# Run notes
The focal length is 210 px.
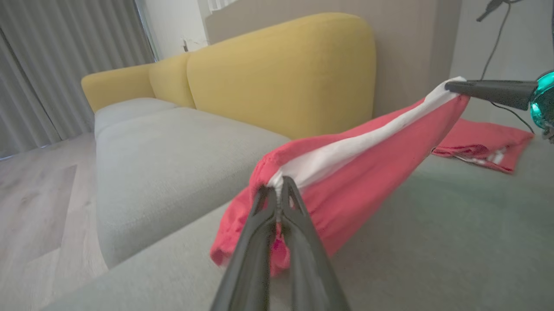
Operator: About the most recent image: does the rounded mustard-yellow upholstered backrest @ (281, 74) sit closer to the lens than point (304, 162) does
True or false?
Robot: false
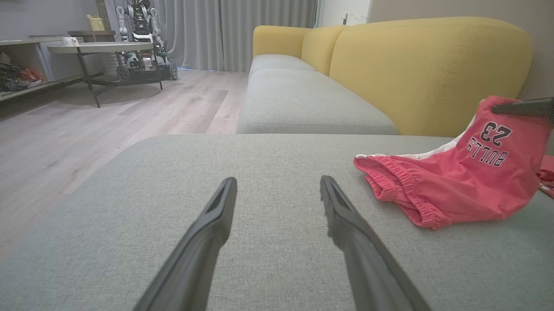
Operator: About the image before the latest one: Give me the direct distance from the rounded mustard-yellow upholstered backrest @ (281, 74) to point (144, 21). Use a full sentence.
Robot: In the real scene, the rounded mustard-yellow upholstered backrest @ (281, 74) and point (144, 21) are separated by 119.8 in, point to point.
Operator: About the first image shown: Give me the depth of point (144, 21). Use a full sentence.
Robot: The picture puts point (144, 21) at a depth of 107.1 in.
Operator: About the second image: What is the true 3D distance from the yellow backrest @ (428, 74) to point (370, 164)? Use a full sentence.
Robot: The yellow backrest @ (428, 74) and point (370, 164) are 21.6 in apart.
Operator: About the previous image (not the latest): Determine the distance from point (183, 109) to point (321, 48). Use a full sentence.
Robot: Measured in 3D, the distance from point (183, 109) to point (321, 48) is 35.4 in.
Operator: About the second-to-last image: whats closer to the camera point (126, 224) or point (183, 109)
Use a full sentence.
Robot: Of point (183, 109) and point (126, 224), the one nearer the lens is point (126, 224).
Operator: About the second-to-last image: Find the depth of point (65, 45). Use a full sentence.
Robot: Looking through the camera, point (65, 45) is about 92.3 in away.
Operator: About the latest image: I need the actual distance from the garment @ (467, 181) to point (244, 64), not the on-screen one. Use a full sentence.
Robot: The vector from the garment @ (467, 181) to point (244, 64) has a length of 141.0 in.
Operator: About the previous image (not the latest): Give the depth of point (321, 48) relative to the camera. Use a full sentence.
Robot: The camera sees point (321, 48) at a depth of 22.7 in.
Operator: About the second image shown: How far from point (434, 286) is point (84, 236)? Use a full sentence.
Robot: Going straight from point (84, 236) to point (434, 286) covers 15.3 in.
